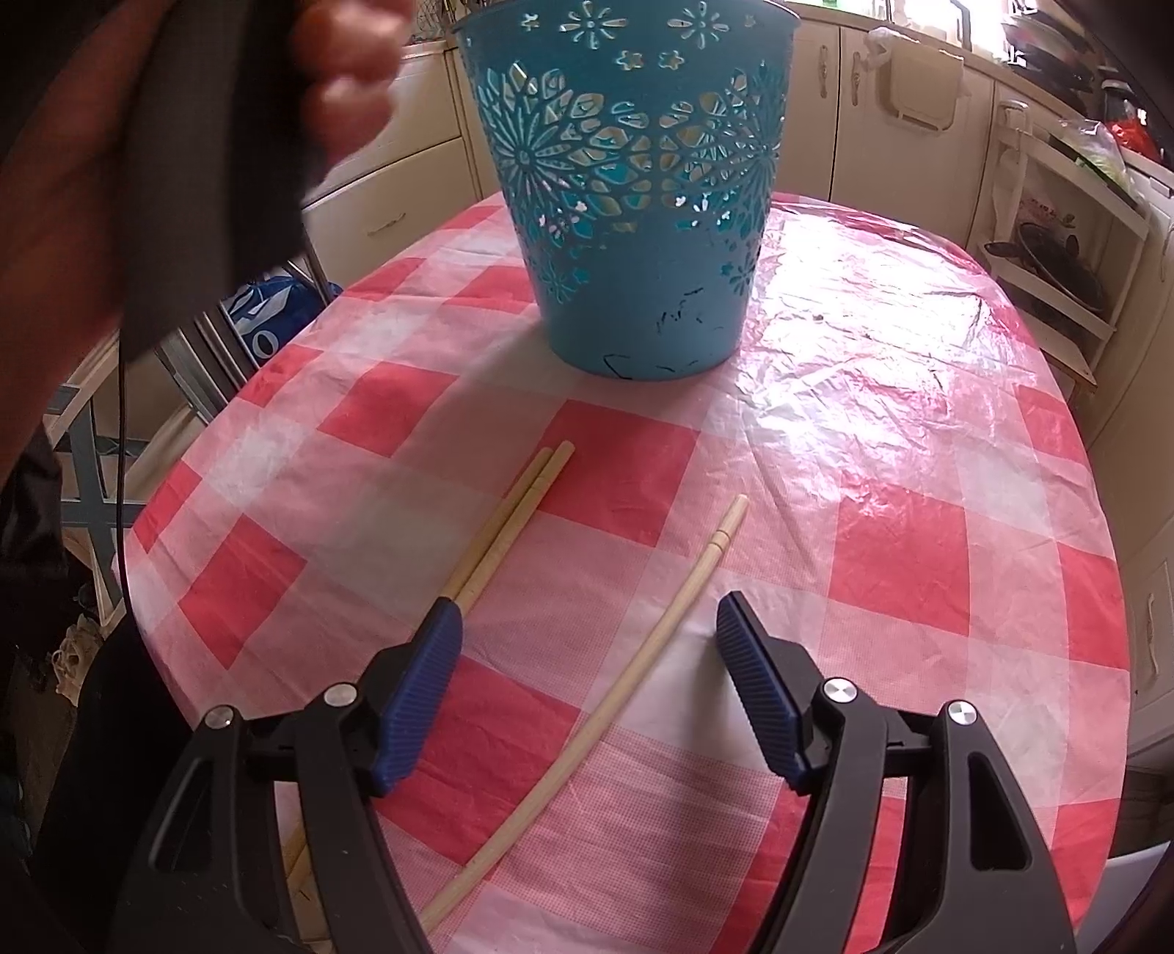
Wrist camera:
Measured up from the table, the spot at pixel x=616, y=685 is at 0.00 meters.
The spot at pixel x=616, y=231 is 0.07 meters above the table.
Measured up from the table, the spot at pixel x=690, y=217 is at 0.07 meters.
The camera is 0.12 meters above the table.
